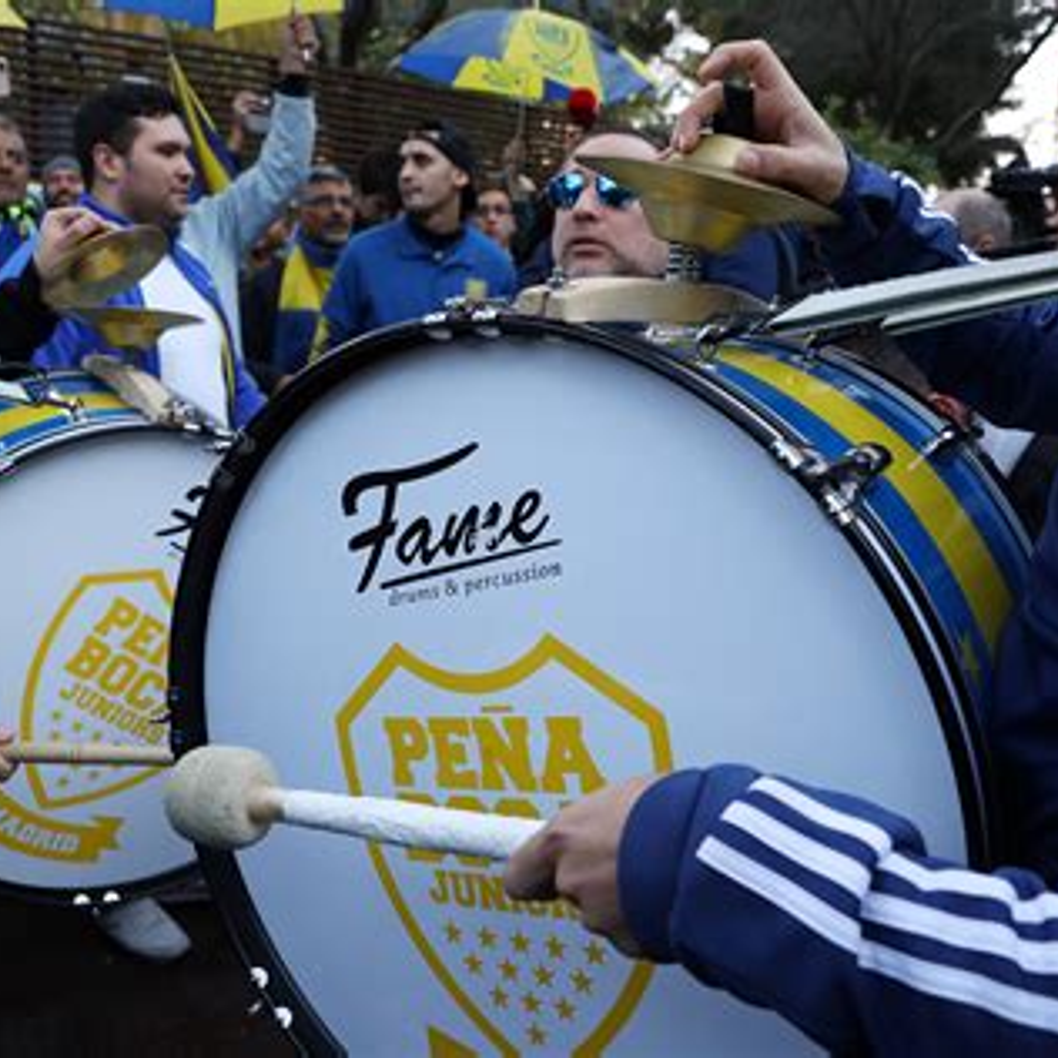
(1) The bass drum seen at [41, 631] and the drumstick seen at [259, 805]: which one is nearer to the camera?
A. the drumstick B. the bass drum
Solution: A. the drumstick
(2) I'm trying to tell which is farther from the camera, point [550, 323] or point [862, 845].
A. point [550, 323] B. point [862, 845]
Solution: A. point [550, 323]
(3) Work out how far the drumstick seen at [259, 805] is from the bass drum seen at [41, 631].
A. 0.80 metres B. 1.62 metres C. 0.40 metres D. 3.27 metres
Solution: A. 0.80 metres
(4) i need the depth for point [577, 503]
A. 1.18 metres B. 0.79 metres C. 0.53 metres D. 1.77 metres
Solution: D. 1.77 metres
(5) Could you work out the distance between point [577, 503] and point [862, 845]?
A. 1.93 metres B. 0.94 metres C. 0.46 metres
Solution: C. 0.46 metres
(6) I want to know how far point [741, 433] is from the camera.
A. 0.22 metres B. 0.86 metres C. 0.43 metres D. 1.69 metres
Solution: D. 1.69 metres
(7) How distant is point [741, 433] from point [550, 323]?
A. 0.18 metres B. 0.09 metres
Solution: A. 0.18 metres
